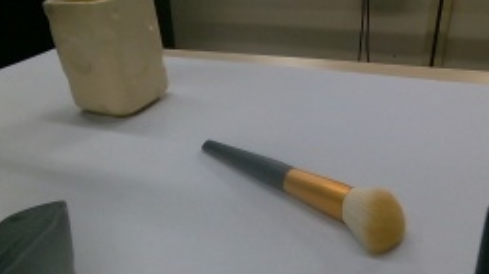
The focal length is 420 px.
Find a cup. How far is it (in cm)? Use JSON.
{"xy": [103, 18], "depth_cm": 35.2}
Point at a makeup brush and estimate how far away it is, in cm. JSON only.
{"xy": [366, 208], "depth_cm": 21.5}
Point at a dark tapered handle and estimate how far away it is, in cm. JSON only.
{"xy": [265, 168], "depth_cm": 27.9}
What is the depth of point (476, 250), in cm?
21.2
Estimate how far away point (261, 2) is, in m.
1.551
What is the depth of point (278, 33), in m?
1.580
